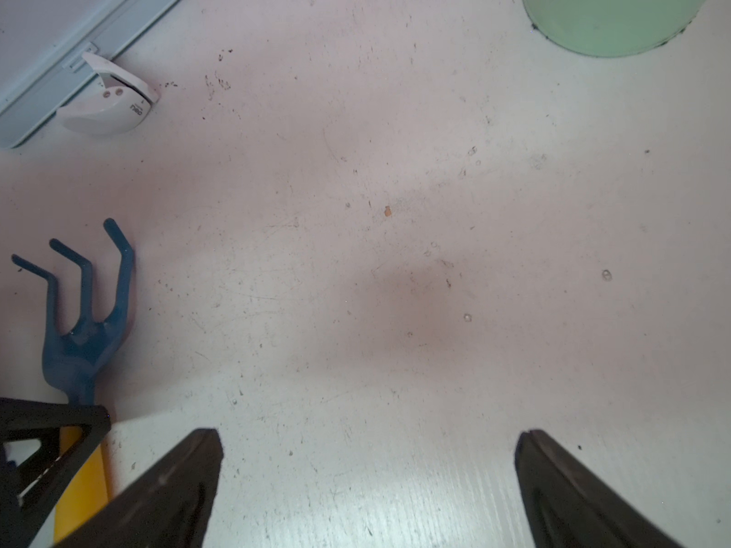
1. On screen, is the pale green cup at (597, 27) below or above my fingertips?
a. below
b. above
b.
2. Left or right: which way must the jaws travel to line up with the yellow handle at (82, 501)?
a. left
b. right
a.
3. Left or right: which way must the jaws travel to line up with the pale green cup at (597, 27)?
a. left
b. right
b.
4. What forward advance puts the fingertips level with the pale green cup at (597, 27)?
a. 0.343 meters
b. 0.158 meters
b.
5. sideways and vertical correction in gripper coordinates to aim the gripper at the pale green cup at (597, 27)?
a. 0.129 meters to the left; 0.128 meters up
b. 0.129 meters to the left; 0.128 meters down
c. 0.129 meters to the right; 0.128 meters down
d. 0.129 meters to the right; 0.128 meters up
d.
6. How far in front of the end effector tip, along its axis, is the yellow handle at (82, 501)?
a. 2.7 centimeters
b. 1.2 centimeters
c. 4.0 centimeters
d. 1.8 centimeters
c.
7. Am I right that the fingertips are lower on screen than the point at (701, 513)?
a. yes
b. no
b.
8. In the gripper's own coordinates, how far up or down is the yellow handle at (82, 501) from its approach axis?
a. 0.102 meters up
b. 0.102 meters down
b.
